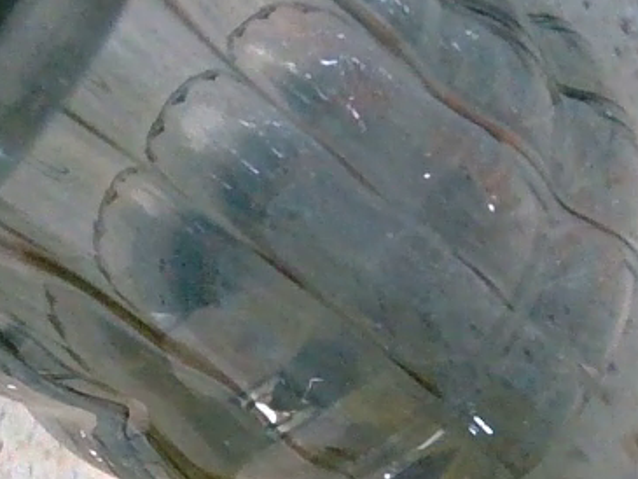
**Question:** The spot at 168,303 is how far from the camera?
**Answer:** 9.1 cm

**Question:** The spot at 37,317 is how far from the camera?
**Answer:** 8.8 cm

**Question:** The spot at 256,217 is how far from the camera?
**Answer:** 9.2 cm

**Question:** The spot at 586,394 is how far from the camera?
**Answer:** 10.6 cm

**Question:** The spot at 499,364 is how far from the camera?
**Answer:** 10.4 cm

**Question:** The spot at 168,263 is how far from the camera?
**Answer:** 8.9 cm

